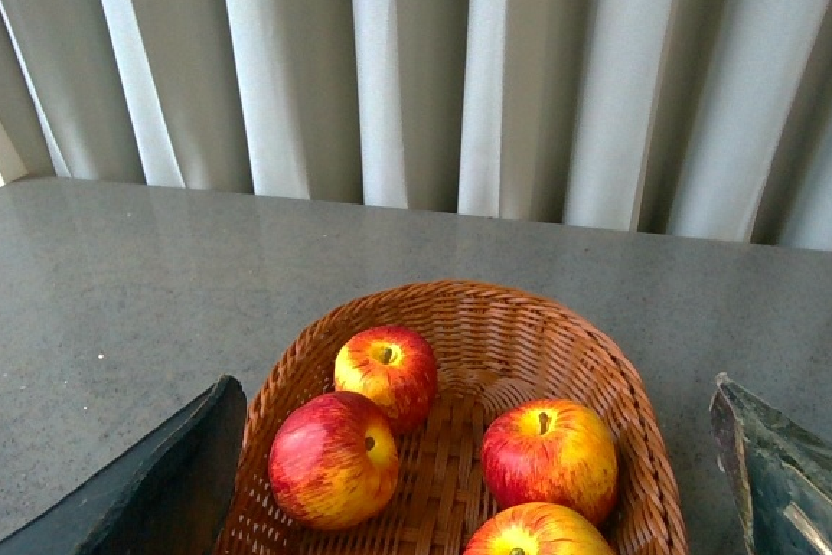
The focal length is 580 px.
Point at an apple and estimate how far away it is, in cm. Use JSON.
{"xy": [332, 463], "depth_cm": 29.1}
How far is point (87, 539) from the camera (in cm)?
6.2
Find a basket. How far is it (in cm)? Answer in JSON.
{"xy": [509, 346], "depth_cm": 44.4}
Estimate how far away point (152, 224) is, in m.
0.70
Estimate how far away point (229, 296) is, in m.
0.56
